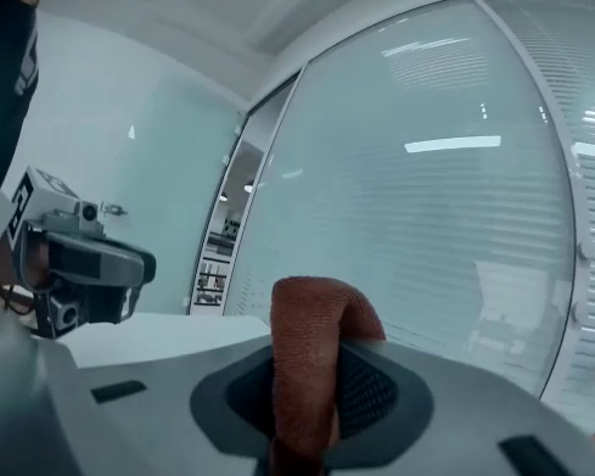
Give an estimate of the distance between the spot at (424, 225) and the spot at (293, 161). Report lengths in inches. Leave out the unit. 22.8
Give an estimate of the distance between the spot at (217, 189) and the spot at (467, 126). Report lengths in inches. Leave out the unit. 70.0
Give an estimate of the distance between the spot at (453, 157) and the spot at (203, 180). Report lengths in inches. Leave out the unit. 69.5
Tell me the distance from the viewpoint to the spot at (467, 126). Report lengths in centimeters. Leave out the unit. 26.5
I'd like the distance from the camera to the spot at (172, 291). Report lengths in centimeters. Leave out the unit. 140.4
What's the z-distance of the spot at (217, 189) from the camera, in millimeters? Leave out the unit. 1633
